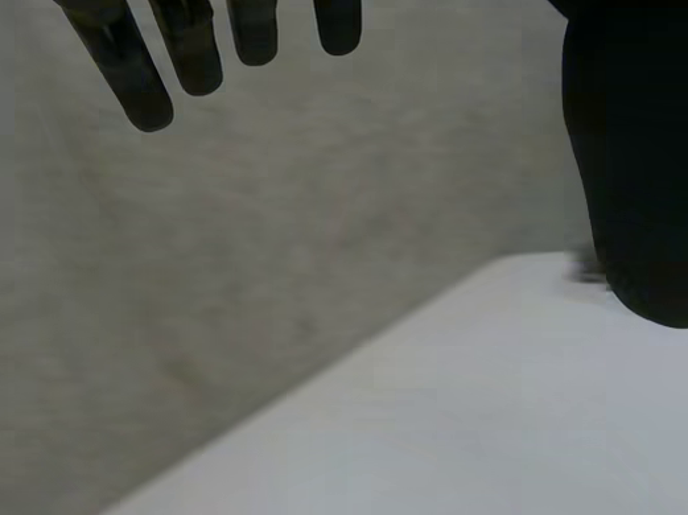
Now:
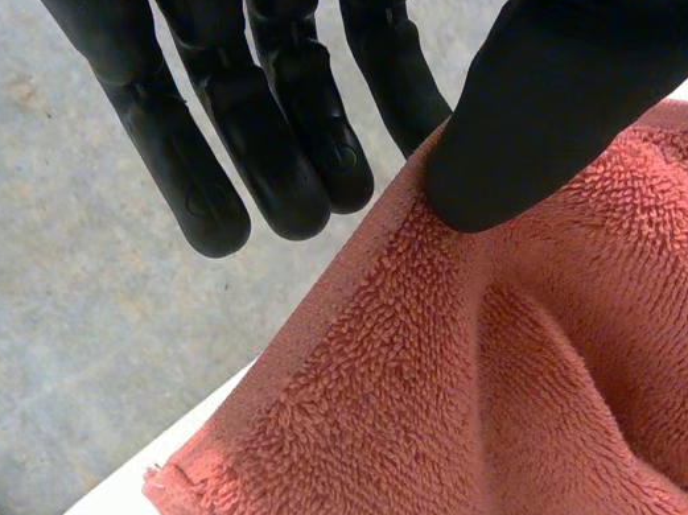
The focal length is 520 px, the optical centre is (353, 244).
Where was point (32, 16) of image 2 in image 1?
out of view
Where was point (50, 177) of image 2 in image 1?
out of view
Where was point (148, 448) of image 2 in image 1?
out of view
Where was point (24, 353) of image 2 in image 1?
out of view
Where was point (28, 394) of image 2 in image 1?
out of view
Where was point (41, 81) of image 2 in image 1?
out of view
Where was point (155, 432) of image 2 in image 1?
out of view
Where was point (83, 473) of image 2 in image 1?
out of view
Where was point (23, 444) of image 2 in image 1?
out of view
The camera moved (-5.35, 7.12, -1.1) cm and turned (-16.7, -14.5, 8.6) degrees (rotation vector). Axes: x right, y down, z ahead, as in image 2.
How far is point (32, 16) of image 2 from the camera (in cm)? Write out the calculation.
Match in image 1: out of view, so can't triangulate
Depth by eye ≈ 55.0 cm
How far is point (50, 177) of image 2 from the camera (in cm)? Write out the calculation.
Match in image 1: out of view, so can't triangulate
Depth by eye ≈ 57.3 cm
